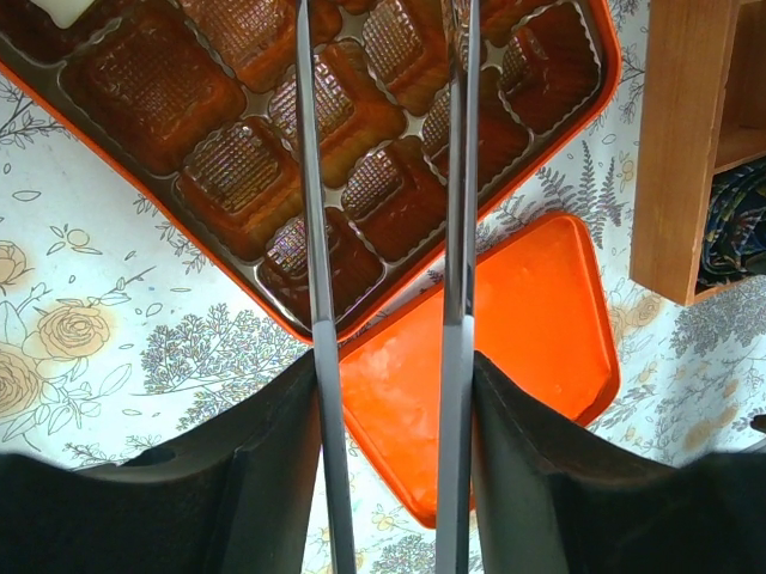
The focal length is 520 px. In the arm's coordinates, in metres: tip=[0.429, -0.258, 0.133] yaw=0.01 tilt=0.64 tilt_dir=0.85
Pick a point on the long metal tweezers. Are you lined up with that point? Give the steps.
Long metal tweezers: at (317, 260)
Where the gripper would land if it went straight down: (396, 357)
Offset right in the image ≈ -0.021 m
Offset up in the image ≈ 0.033 m
Image right, in the arm's axes = (cos(yaw), sin(yaw)) = (cos(0.01), sin(0.01)) = (1.000, 0.010)
Image up, in the arm's axes = (-sin(yaw), cos(yaw)) = (-0.010, 1.000)
Move = offset right * image right + offset up * image up = -0.021 * (1.000, 0.010) + 0.033 * (-0.010, 1.000) = (-0.021, 0.033) m
New position = tip + move = (0.429, -0.258) + (-0.021, 0.033) = (0.408, -0.225) m
Distance to move = sqrt((-0.021)^2 + 0.033^2) = 0.039 m
Lined up (within 0.02 m)? 0.039 >= 0.02, so no
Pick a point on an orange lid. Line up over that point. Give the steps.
Orange lid: at (543, 334)
Where the gripper would land if it went straight down: (396, 357)
Offset right in the image ≈ 0.167 m
Offset up in the image ≈ -0.089 m (measured parallel to the ground, though from here the point appears above the landing spot)
Image right, in the arm's axes = (cos(yaw), sin(yaw)) = (cos(0.01), sin(0.01)) = (1.000, 0.010)
Image up, in the arm's axes = (-sin(yaw), cos(yaw)) = (-0.010, 1.000)
Move = offset right * image right + offset up * image up = 0.167 * (1.000, 0.010) + (-0.089) * (-0.010, 1.000) = (0.168, -0.087) m
New position = tip + move = (0.429, -0.258) + (0.168, -0.087) = (0.597, -0.345) m
Distance to move = sqrt(0.168^2 + (-0.087)^2) = 0.189 m
Lined up to begin with (within 0.02 m)? 0.189 >= 0.02, so no
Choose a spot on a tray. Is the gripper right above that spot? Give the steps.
Tray: at (163, 78)
Where the gripper would land if it went straight down: (396, 357)
Offset right in the image ≈ -0.044 m
Offset up in the image ≈ 0.073 m
Image right, in the arm's axes = (cos(yaw), sin(yaw)) = (cos(0.01), sin(0.01)) = (1.000, 0.010)
Image up, in the arm's axes = (-sin(yaw), cos(yaw)) = (-0.010, 1.000)
Move = offset right * image right + offset up * image up = -0.044 * (1.000, 0.010) + 0.073 * (-0.010, 1.000) = (-0.045, 0.073) m
New position = tip + move = (0.429, -0.258) + (-0.045, 0.073) = (0.384, -0.185) m
Distance to move = sqrt((-0.045)^2 + 0.073^2) = 0.086 m
Lined up (within 0.02 m)? 0.086 >= 0.02, so no
